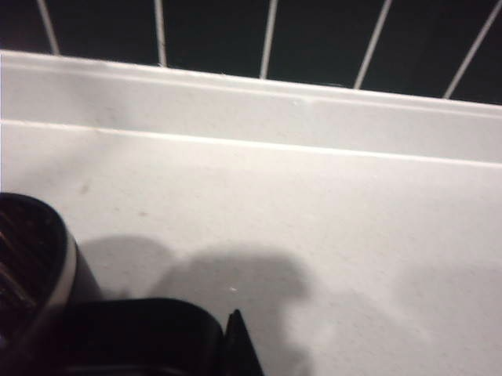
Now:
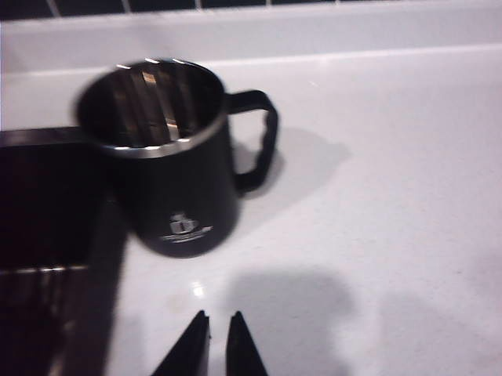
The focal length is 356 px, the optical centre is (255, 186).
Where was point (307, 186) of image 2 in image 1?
out of view
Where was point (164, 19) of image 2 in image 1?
[106, 70]
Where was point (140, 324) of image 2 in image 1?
out of view
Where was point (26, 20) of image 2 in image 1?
out of view
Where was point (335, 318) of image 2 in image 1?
out of view
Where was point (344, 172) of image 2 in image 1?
out of view
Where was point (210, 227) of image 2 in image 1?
out of view
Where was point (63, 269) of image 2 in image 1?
out of view
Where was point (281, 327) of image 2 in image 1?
out of view
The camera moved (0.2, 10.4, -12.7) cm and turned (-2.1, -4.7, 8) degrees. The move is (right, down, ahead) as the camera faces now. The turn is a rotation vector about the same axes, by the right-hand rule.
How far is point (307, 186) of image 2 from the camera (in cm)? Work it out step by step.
In image 1: out of view, so can't triangulate
Depth by eye ≈ 30.1 cm
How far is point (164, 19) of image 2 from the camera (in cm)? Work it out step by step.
In image 1: (106, 70)
Lens distortion: small
Corrected for the turn = (106, 70) rotated by (2.1, 4.7, -8) degrees = (123, 79)
Parallax in y = 79 - 19 = 60 px
Pixels from centre = 79 - 186 = -107 px
Depth = (focal length * move down - pixels from centre * move ahead) / parallax = (356 * 10.4 - (-107) * (-12.7)) / 60 = (3702.4 - 1358.9) / 60 = 2343.5 / 60 = 39.1 cm
